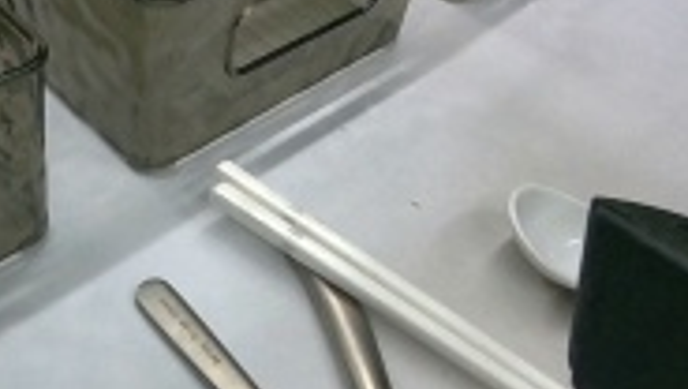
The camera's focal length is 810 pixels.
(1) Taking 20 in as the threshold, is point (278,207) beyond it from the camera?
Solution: no
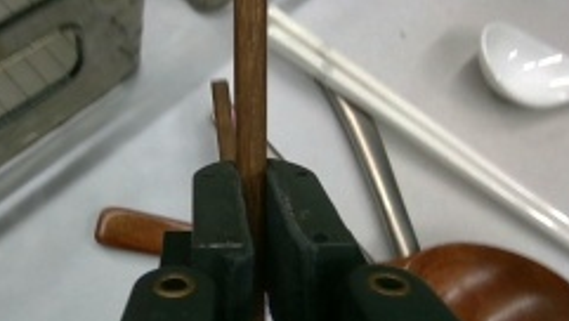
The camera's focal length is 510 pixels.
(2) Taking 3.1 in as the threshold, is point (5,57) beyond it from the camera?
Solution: yes
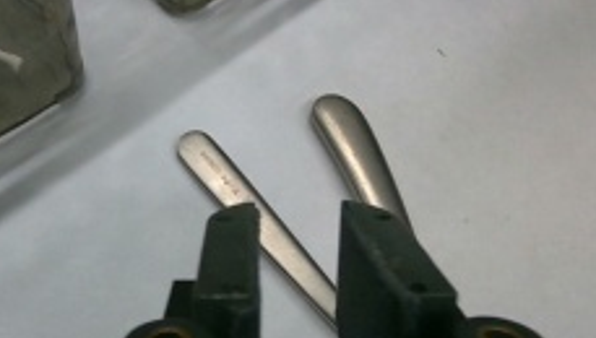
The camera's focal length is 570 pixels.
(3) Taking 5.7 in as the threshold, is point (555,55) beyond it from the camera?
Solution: yes
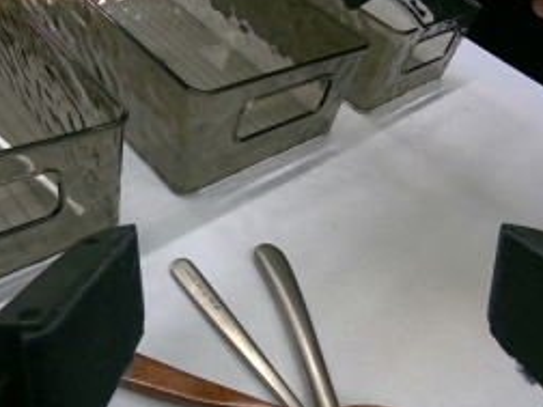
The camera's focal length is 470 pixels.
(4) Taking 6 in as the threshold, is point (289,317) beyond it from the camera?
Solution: yes
